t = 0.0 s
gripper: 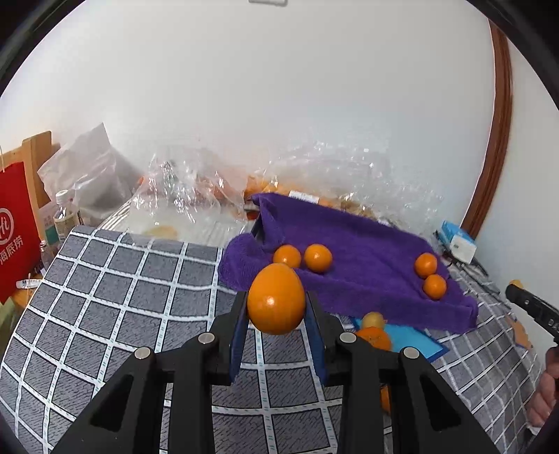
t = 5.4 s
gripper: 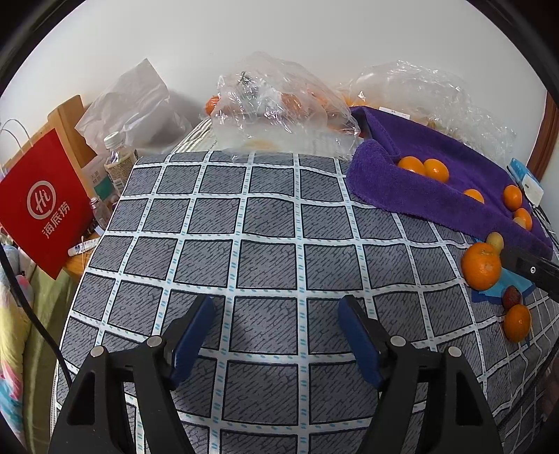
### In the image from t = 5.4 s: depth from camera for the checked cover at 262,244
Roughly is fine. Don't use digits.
One hundred forty-six millimetres

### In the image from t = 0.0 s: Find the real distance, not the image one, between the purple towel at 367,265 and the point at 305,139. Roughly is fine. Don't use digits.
Three hundred ten millimetres

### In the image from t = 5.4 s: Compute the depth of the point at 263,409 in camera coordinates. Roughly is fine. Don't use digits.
Eighty-two millimetres

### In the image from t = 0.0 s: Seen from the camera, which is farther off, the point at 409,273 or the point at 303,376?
The point at 409,273

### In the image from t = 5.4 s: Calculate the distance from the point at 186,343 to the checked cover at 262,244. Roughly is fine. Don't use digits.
Eighty-seven millimetres

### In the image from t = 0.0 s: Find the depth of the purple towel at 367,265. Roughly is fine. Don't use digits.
Two hundred ninety-eight millimetres

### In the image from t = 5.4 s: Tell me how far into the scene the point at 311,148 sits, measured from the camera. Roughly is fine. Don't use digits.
Two hundred thirty-two millimetres

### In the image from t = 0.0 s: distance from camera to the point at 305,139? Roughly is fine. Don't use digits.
Four hundred forty-five millimetres

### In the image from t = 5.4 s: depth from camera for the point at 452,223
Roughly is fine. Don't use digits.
One hundred fifty-two millimetres

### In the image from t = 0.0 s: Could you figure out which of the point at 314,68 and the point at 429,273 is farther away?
The point at 314,68

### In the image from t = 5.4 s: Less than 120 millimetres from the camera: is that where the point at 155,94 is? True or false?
False

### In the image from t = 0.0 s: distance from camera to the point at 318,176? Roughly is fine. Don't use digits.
Four hundred twenty-four millimetres

